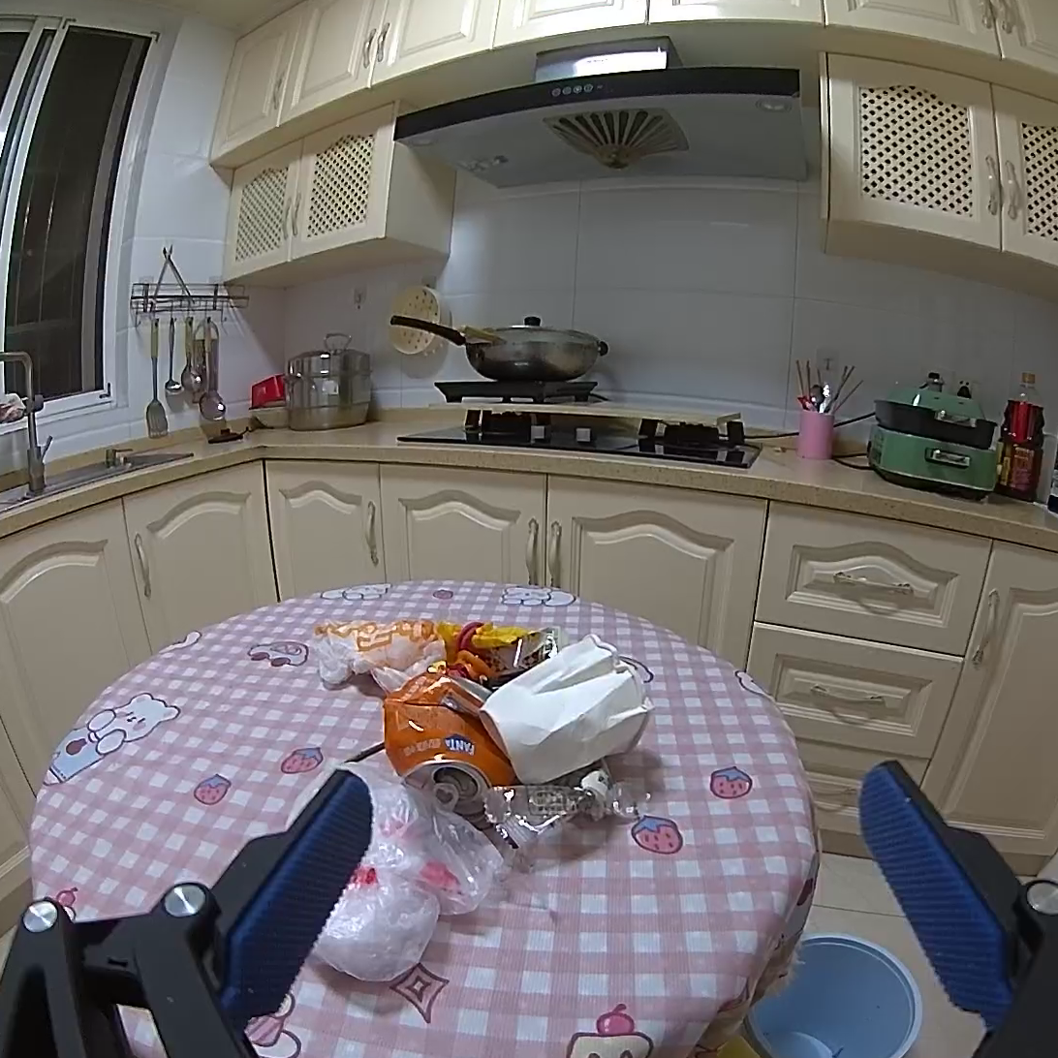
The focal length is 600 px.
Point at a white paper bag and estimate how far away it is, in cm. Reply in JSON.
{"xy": [571, 717], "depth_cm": 32.1}
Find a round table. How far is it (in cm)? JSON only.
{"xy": [513, 983], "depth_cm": 21.6}
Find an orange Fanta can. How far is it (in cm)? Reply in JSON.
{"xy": [440, 741], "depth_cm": 29.3}
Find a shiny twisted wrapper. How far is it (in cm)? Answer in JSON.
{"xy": [561, 804], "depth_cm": 29.0}
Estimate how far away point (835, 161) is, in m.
0.92
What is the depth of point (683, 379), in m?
1.49
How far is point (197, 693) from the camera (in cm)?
40.2
